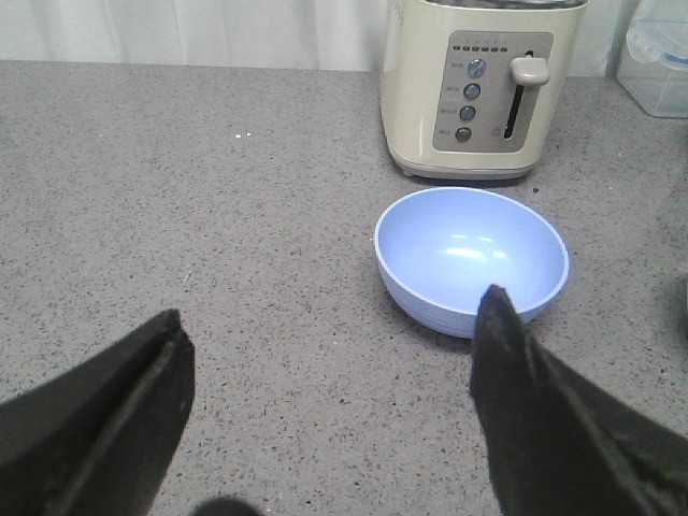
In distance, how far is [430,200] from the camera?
0.421 metres

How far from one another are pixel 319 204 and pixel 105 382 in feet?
1.372

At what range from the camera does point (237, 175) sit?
0.527 meters

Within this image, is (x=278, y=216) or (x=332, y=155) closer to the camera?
(x=278, y=216)

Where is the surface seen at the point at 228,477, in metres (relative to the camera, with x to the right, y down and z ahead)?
(-0.066, 0.138, 0.300)

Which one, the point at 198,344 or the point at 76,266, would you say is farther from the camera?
the point at 76,266

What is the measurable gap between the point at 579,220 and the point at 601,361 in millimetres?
158

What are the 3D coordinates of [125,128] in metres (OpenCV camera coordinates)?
(-0.246, -0.118, 0.594)

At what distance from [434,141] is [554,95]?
108 millimetres

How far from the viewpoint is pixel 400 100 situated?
485 millimetres

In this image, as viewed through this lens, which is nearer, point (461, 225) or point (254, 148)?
point (461, 225)

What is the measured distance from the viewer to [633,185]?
527mm

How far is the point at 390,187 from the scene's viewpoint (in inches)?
20.38

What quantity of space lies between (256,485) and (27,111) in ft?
1.754

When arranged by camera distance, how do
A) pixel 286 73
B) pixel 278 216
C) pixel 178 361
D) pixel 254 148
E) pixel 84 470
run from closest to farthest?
pixel 84 470 < pixel 178 361 < pixel 278 216 < pixel 254 148 < pixel 286 73

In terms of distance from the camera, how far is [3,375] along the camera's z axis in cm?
34.7

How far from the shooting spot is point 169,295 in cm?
40.4

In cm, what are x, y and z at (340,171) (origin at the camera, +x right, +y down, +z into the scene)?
(-0.5, -6.4, 53.7)

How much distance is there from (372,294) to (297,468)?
0.145 m

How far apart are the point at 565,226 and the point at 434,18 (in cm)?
21.5

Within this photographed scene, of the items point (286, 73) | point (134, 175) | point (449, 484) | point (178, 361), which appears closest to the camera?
point (178, 361)

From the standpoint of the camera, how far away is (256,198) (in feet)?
1.639

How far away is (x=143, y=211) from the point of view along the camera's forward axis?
0.481m
